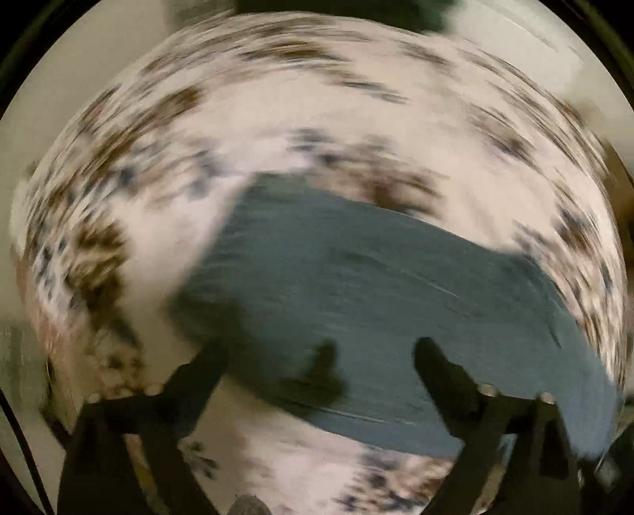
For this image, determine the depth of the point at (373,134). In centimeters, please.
26.9

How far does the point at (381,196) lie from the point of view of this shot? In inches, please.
9.3

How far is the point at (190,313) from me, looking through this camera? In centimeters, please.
19.1

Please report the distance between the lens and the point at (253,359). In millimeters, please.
182

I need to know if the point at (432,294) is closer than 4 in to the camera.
No

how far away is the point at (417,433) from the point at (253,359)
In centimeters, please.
16.0

